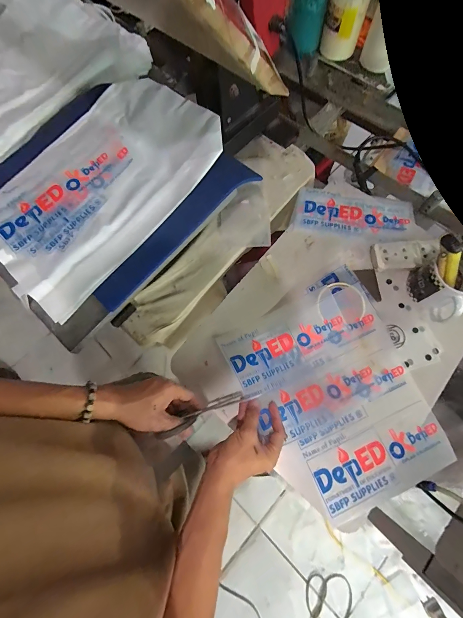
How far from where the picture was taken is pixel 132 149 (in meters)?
0.513

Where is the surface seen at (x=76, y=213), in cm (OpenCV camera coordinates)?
(-26.4, -16.6, 49.4)

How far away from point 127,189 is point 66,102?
0.314 meters

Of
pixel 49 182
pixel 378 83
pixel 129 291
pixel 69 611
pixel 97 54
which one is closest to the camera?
pixel 69 611

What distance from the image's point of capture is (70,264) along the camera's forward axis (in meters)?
0.468

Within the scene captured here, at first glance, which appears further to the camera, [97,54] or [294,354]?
[97,54]

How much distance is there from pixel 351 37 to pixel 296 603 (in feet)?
5.604

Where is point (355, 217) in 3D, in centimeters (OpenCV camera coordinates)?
(26.8, -19.9, 60.7)

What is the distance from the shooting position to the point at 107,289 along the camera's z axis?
0.456 meters

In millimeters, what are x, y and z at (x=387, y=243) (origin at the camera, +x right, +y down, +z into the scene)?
(312, -134, 564)

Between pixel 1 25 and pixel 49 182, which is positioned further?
pixel 1 25

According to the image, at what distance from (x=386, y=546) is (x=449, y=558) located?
2.517ft

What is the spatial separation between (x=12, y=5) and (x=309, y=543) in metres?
1.791

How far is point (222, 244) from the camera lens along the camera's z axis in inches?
23.95

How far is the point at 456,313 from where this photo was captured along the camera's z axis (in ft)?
1.544

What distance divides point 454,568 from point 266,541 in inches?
32.10

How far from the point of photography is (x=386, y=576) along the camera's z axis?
3.419 ft

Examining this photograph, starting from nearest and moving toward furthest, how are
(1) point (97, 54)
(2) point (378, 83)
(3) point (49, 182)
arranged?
(3) point (49, 182) < (1) point (97, 54) < (2) point (378, 83)

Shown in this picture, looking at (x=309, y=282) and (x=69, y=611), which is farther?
(x=309, y=282)

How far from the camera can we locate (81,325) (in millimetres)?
459

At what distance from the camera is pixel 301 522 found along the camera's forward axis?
1.129 metres

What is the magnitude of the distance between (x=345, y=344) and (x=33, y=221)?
0.586 metres

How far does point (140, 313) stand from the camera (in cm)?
57.7
